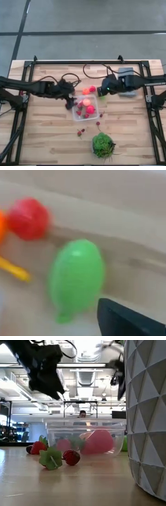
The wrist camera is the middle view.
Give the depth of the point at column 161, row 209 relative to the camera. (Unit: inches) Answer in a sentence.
The point at column 161, row 209 lies at roughly 9.9 inches from the camera.

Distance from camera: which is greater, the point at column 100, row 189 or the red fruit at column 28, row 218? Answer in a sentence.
From the camera's viewpoint, the farther of the point at column 100, row 189 and the red fruit at column 28, row 218 is the point at column 100, row 189.

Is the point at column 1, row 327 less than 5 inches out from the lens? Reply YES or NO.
NO

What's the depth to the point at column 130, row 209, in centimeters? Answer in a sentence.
The estimated depth of the point at column 130, row 209 from the camera is 25.3 centimeters.

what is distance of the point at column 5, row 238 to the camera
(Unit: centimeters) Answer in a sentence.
Along the camera's viewing axis, the point at column 5, row 238 is 25.5 centimeters out.

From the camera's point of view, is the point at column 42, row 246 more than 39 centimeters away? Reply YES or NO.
NO

